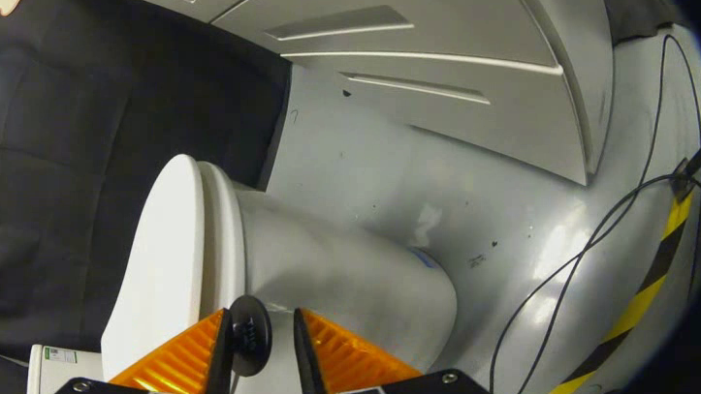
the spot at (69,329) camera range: 70.5 centimeters
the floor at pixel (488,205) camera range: 50.8 centimeters
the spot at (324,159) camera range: 84.2 centimeters
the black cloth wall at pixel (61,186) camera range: 65.0 centimeters
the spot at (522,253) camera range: 44.3 centimeters
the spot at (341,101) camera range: 83.6 centimeters
